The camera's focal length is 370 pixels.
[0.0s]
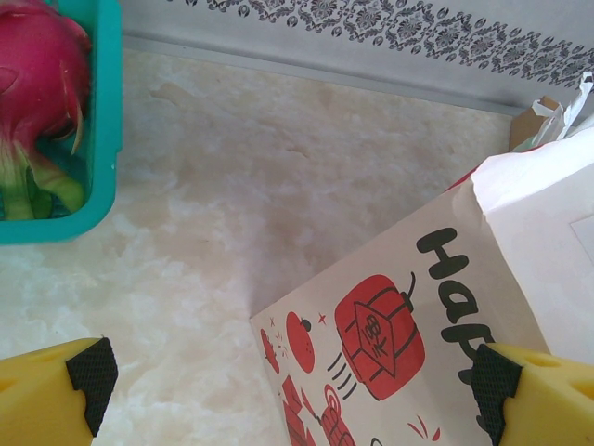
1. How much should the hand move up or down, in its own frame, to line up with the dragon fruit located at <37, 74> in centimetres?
up: 5.5 cm
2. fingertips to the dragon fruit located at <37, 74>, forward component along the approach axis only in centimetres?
21.7 cm
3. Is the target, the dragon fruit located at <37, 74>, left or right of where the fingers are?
left
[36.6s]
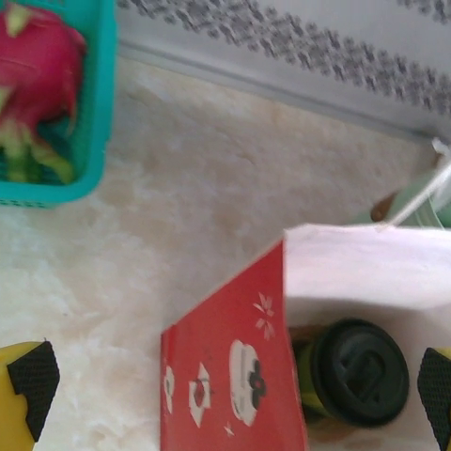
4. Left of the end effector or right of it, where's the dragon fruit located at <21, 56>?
left
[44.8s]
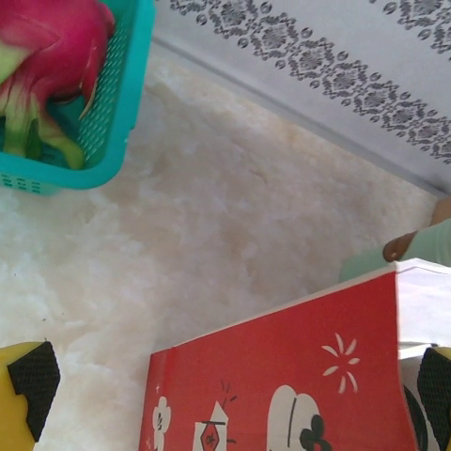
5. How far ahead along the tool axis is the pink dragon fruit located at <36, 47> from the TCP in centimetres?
24.4 cm
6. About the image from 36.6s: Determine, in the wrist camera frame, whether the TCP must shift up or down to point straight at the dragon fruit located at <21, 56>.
up
